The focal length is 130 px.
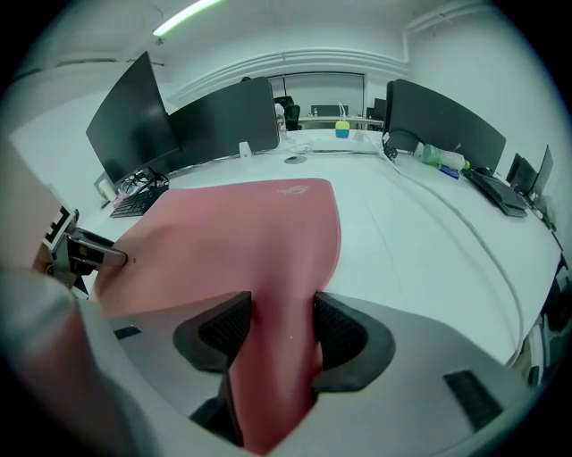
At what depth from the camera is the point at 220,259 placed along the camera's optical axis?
0.149m

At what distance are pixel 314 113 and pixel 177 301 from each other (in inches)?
129.04

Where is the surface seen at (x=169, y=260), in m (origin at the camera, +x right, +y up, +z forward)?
(-0.165, -0.050, 0.155)

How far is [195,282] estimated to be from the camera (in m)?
0.131

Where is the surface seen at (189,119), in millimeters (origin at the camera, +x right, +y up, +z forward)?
(-350, 389, 352)

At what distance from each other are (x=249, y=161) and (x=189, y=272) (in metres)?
0.389

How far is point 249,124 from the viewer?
1.235 ft

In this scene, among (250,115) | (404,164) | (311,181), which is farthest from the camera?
(250,115)

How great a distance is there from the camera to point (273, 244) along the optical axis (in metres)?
0.154

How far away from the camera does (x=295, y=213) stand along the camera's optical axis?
0.185m

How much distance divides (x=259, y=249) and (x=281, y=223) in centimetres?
4.5

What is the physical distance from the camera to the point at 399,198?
0.193 metres

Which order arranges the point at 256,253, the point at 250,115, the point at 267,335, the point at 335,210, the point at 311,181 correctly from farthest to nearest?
the point at 250,115 > the point at 311,181 > the point at 335,210 > the point at 256,253 > the point at 267,335

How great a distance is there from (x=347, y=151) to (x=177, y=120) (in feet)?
2.032

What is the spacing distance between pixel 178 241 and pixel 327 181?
0.902ft

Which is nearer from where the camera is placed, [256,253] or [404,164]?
[256,253]

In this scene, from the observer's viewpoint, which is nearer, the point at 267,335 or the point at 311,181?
the point at 267,335

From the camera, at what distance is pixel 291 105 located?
1659 millimetres

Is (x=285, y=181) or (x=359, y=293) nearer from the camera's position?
(x=359, y=293)

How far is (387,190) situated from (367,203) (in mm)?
70

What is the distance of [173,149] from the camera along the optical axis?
0.334 meters

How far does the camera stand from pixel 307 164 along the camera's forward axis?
0.327m

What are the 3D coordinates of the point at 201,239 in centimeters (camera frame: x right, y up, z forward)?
(-11.9, -2.0, 17.4)
